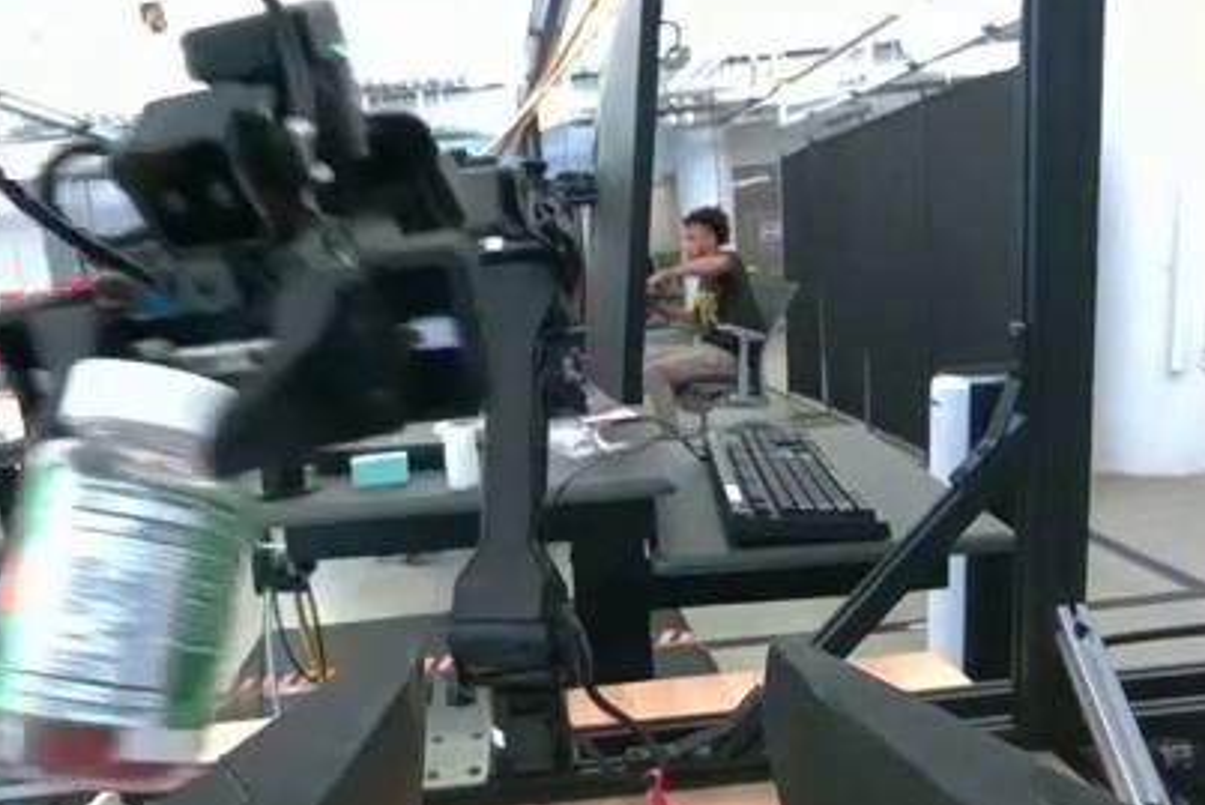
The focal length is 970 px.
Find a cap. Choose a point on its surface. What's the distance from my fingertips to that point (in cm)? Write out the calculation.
Where the fingertips would meet: pixel (600, 680), depth ~ 11.0 cm
Cap: pixel (139, 393), depth ~ 26.6 cm
Ahead = object depth - fingertip depth = 26.6 - 11.0 = 15.6 cm
Right of the fingertips ~ -11.2 cm
Down from the fingertips ~ -5.1 cm
Distance = sqrt(ahead**2 + right**2 + down**2) = sqrt(15.6**2 + (-11.2)**2 + (-5.1)**2) = 19.9 cm
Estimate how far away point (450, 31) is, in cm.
459.7
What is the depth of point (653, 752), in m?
0.679
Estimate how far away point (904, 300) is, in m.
3.804
